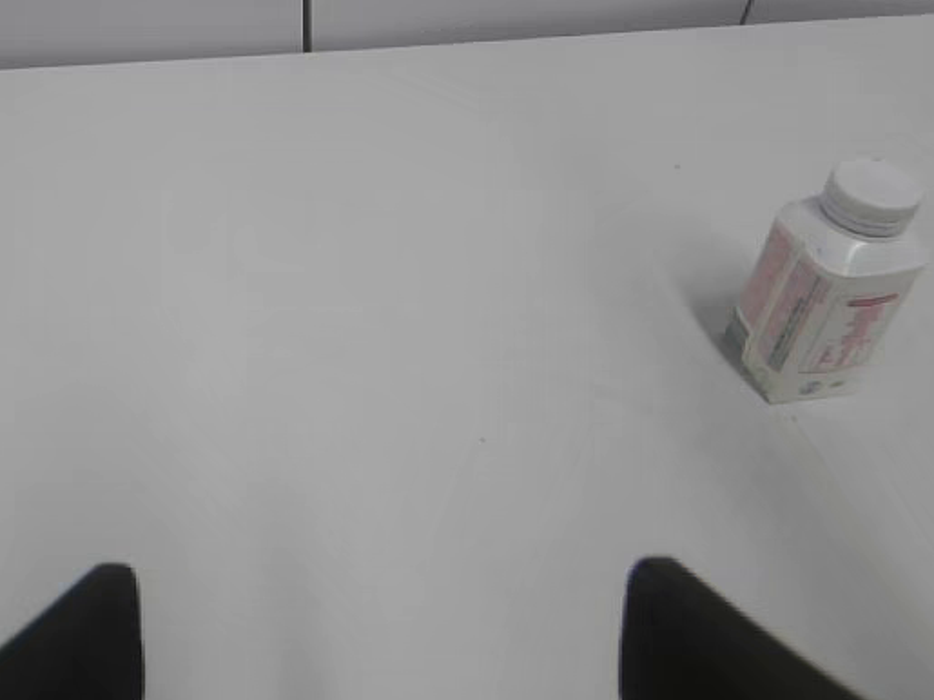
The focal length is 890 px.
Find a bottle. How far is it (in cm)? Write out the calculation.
Pixel: (822, 303)
Endpoints: (762, 394), (895, 165)
Size in pixels = √((895 - 762)² + (394 - 165)²) = 265 px
Actual size ≈ 10.7 cm
Depth = focal length × actual size / size in pixels = 890 × 10.7 / 265 = 35.9 cm
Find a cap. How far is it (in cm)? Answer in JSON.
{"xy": [873, 193], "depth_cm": 34.9}
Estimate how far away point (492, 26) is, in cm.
64.7
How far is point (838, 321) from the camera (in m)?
0.368
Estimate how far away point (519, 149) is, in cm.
54.0
